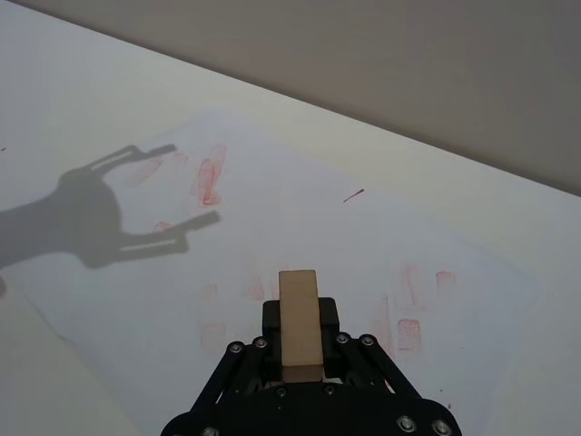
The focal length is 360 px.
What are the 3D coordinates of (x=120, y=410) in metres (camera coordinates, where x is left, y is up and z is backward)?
(0.087, -0.097, -0.179)

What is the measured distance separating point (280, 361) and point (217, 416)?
0.148 ft

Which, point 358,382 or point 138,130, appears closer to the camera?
point 358,382

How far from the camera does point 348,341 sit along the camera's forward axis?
5.59 inches

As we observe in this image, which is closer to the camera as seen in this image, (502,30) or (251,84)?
(502,30)

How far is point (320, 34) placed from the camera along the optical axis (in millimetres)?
313

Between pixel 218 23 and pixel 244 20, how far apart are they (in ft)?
0.10

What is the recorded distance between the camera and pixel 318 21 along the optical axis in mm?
306

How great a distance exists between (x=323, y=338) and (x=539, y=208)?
223 millimetres

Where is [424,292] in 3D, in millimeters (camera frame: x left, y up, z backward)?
(-83, -47, -223)

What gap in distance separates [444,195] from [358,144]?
8.1 centimetres

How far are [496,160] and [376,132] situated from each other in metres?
0.10

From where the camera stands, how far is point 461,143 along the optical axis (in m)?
0.31

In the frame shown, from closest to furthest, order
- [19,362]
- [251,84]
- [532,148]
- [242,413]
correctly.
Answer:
[242,413] < [19,362] < [532,148] < [251,84]

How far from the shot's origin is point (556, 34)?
0.24 meters

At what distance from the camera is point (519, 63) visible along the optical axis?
256 mm

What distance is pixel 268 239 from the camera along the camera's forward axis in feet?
0.78

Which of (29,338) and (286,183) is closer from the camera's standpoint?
(29,338)

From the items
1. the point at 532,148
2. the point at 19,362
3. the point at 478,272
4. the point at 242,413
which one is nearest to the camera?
the point at 242,413

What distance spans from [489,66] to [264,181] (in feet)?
0.62

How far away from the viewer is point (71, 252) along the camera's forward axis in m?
0.23

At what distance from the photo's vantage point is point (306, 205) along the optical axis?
257mm

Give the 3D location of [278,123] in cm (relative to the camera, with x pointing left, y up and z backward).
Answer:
(1.2, 8.4, -31.5)
